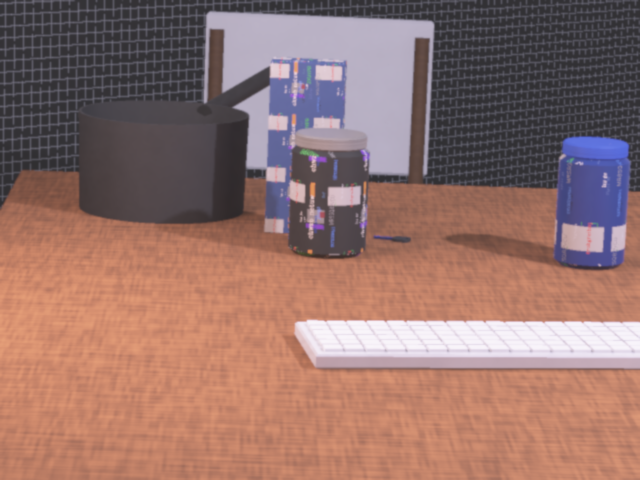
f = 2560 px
Straight-line distance, the pot at 166,158 to the surface at 623,333? Tell me briefly.

Best guess: 0.72 m.

Straight-line distance, the keyboard at 471,345 to the surface at 331,243? Tell me briefly.

Best guess: 0.47 m.

Straight-line distance, the jar at 328,193 to the surface at 557,220? Tell me briefly.

Best guess: 0.25 m.

Straight-line distance, the surface at 192,190 to the surface at 174,95? Tell me briefly.

Best guess: 3.57 m.

Straight-line distance, the surface at 132,269 to the surface at 607,356? Tell me briefly.

Best guess: 0.58 m.

Tell me which of the keyboard at 471,345 and the jar at 328,193 is more distant from the lens. Answer in a sentence.

My answer is the jar.

Which of these two is further from the camera: the pot at 166,158, the surface at 607,356? Answer in a sentence.

That's the pot at 166,158.

